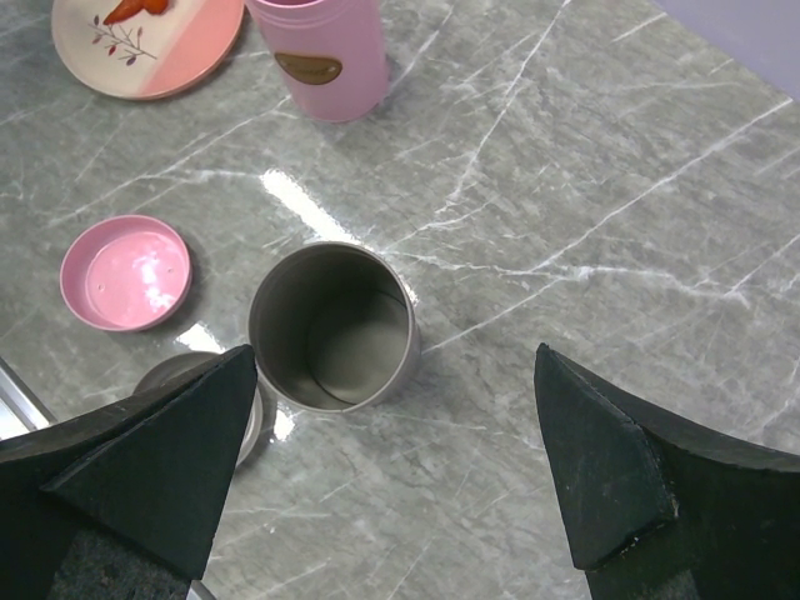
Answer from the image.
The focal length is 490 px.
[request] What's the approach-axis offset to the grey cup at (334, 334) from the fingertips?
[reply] 183 millimetres
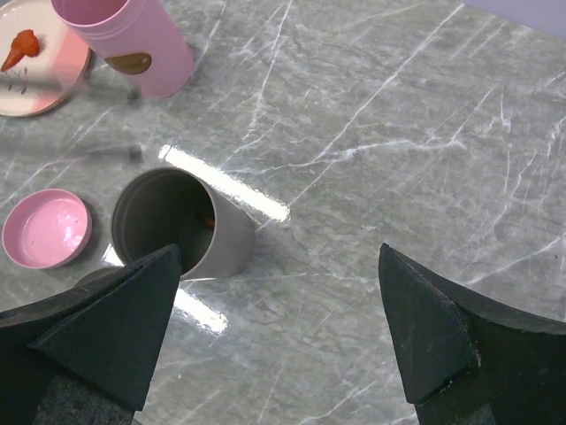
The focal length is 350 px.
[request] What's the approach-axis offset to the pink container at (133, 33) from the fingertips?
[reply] 323 millimetres
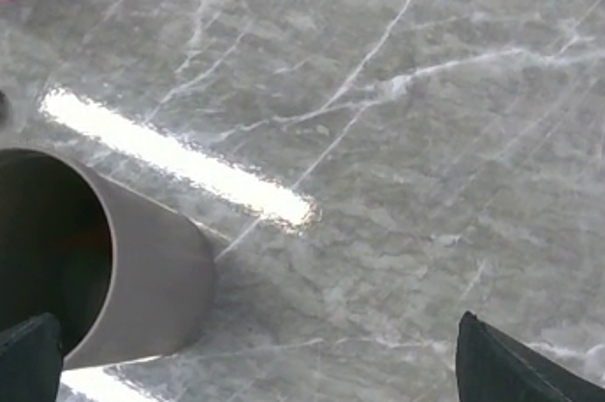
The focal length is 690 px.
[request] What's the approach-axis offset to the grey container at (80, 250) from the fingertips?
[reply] 210 millimetres
